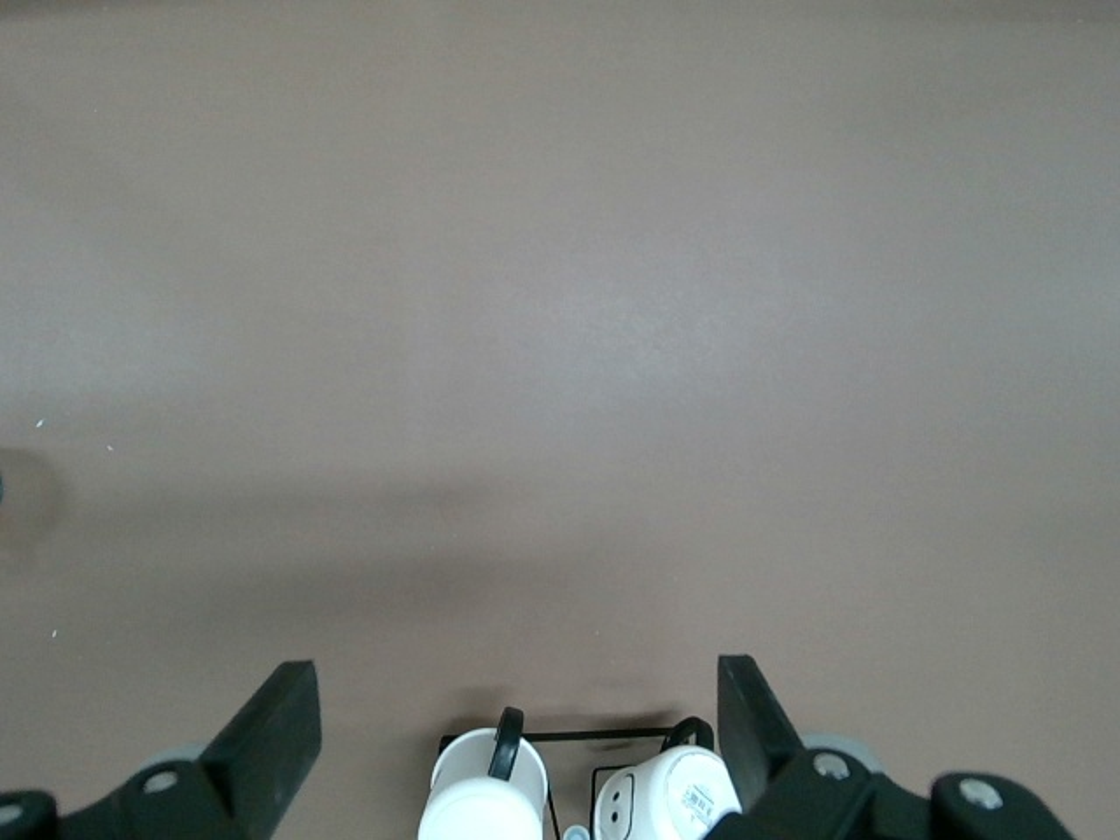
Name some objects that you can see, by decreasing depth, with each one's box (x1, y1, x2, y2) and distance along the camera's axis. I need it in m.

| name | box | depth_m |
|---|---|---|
| white mug | [593, 719, 742, 840] | 0.476 |
| white mug | [418, 709, 548, 840] | 0.464 |

